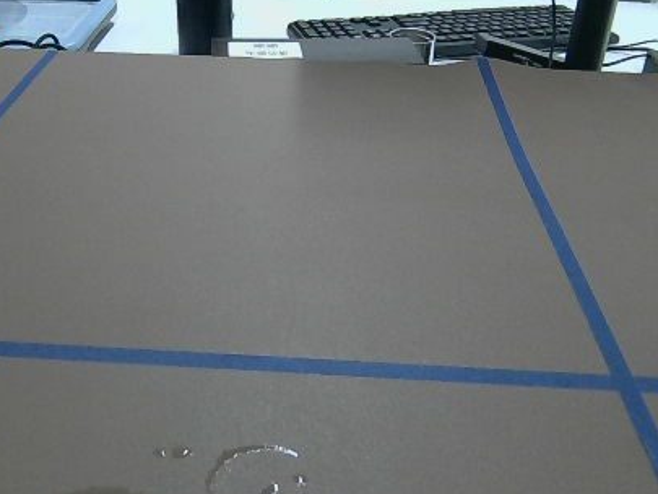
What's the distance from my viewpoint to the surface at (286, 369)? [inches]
14.2 inches.
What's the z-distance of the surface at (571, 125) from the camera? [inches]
23.5 inches.
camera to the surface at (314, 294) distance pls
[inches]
16.0 inches.
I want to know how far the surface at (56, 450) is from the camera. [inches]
12.2 inches.
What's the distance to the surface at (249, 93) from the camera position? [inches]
24.3 inches.
